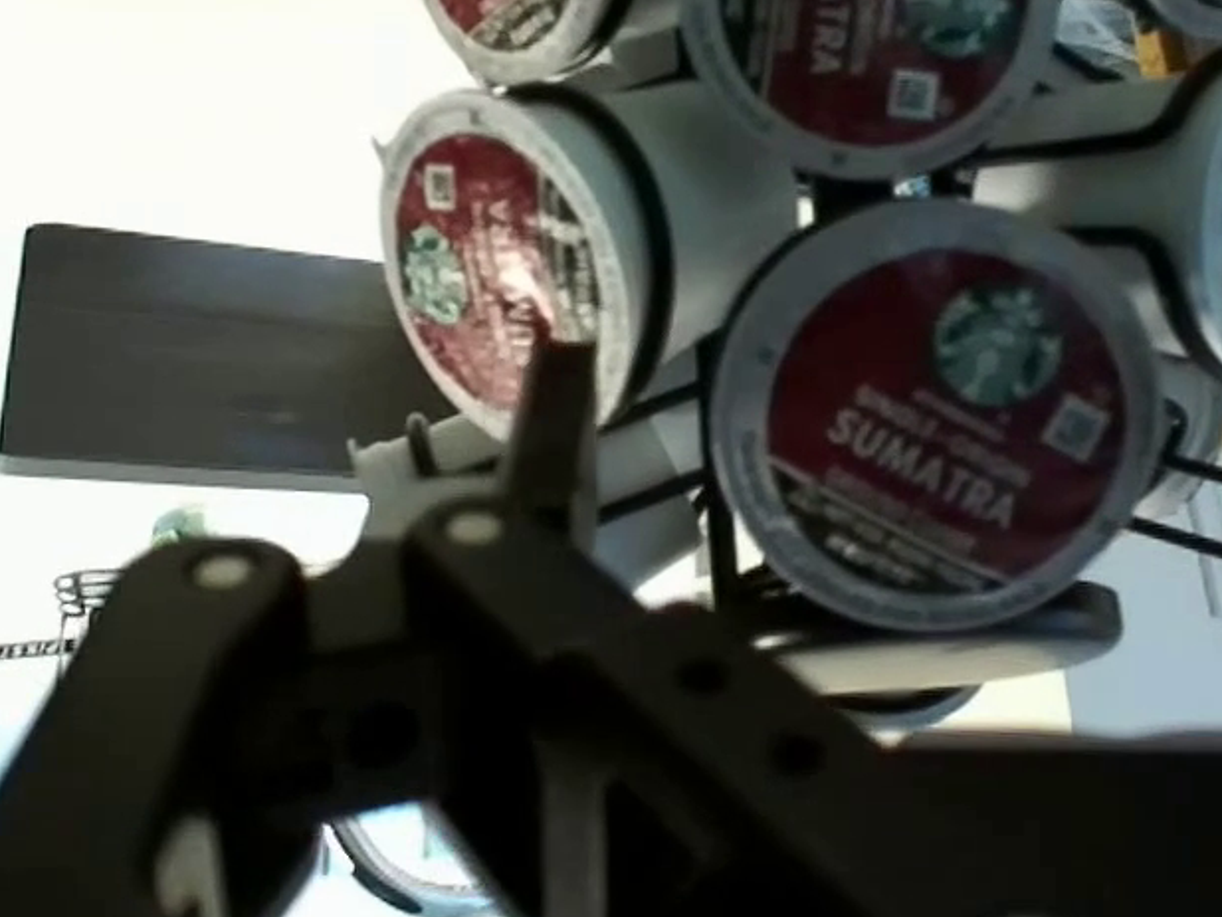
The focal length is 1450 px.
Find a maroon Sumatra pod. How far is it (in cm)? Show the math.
Location: (927, 438)
Edges: (731, 331), (1133, 504)
Span in the image = √((1133 − 731)² + (504 − 331)²) = 438 px
Actual span ≈ 4.9 cm
Distance = focal length × actual span / span in the image = 1450 × 4.9 / 438 = 16.2 cm
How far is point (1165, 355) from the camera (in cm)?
19.7
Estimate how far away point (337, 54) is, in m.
0.671
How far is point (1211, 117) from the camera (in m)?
0.184
